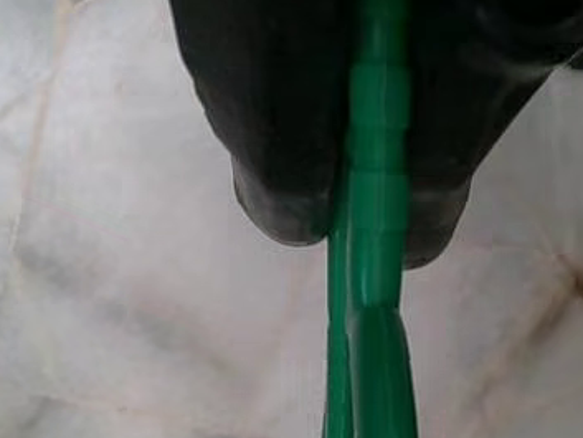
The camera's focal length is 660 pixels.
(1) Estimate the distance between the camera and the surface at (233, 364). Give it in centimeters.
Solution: 62 cm
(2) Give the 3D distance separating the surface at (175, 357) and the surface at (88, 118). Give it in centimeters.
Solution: 24 cm
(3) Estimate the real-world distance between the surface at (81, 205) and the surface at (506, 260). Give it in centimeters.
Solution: 41 cm
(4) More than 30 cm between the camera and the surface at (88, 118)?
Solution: yes
